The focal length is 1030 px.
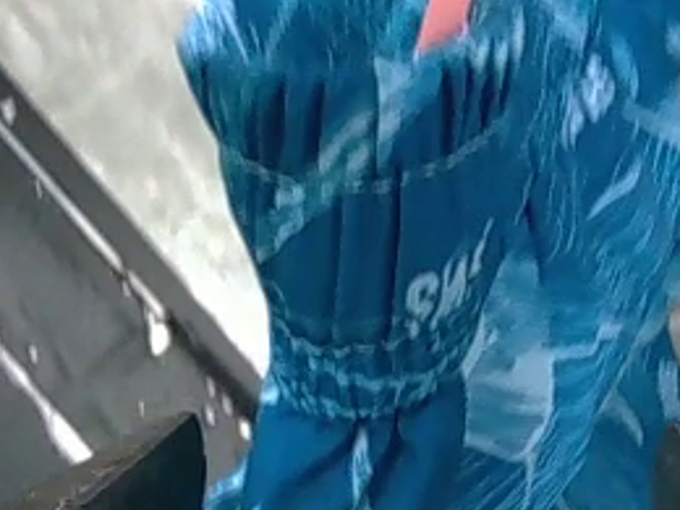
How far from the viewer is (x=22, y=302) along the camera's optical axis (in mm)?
490

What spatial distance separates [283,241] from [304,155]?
12 mm

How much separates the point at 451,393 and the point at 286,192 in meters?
0.040

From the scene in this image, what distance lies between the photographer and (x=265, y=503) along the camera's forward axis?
0.455 feet

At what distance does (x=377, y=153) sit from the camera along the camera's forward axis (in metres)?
0.114

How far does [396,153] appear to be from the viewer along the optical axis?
0.114m

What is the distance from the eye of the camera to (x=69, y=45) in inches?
20.21

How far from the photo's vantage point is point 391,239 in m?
0.120

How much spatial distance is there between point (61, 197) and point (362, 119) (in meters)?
0.408

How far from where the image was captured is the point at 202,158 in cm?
48.8

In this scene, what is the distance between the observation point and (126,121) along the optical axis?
50.0 cm

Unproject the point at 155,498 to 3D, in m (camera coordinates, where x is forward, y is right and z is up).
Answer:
(0.127, -0.022, -0.030)

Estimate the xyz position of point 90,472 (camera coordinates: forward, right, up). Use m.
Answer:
(0.121, -0.029, -0.025)

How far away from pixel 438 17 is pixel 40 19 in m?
0.439

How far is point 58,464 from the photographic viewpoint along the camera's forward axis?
47.0cm

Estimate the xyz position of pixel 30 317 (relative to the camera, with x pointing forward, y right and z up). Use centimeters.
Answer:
(48.8, -14.1, -2.9)

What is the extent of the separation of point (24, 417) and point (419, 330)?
0.385 meters

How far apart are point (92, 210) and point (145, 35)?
0.087 meters
